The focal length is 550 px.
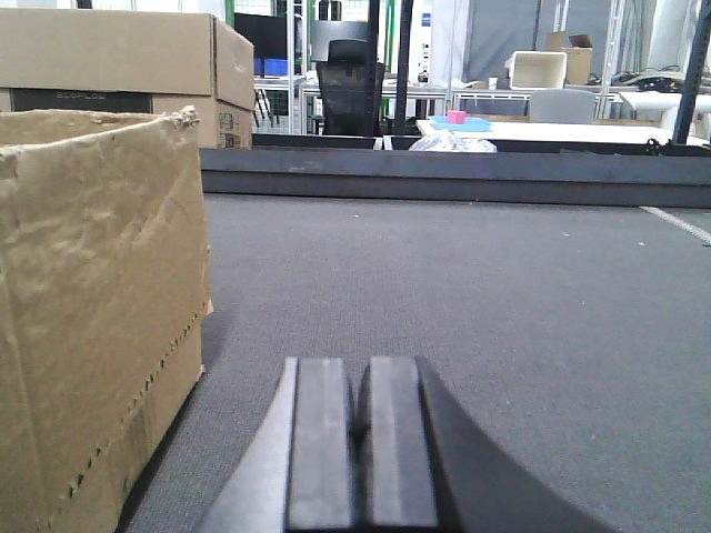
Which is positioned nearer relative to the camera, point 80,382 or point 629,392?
point 80,382

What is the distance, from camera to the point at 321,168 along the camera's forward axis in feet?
3.318

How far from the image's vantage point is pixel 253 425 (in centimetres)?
48.8

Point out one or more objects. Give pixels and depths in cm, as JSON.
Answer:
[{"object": "tabletop", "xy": [499, 300], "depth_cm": 57.3}]

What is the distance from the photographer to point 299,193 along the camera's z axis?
1026 millimetres

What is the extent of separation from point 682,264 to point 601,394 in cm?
37.0

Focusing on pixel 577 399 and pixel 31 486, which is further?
pixel 577 399

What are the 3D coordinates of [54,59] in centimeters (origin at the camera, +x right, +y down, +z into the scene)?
(-49.3, -31.2, 91.2)

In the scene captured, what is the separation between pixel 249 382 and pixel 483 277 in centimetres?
31.7

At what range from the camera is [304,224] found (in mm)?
827

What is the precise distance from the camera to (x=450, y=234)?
77.8 cm

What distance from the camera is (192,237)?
0.370 metres

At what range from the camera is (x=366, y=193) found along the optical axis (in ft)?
3.299

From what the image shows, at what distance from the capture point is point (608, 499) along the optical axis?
1.035 feet

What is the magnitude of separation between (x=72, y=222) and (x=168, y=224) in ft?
0.376

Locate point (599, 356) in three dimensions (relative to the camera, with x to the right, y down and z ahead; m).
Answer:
(0.206, 0.092, 0.466)

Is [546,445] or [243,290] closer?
[546,445]

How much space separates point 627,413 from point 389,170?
675 mm
